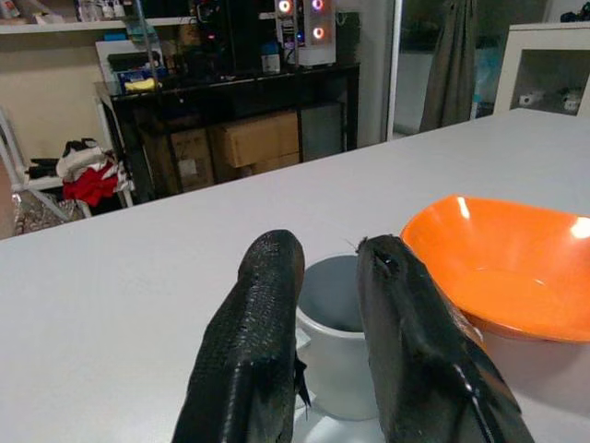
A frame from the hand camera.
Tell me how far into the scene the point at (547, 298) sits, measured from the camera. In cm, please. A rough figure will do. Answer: 33cm
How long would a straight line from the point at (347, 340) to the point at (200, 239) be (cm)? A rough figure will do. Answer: 32cm
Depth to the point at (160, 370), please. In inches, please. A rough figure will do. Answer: 12in
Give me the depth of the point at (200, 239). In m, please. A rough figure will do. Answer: 0.47m
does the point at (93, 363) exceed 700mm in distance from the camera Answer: Nope
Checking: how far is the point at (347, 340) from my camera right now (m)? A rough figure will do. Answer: 0.20m
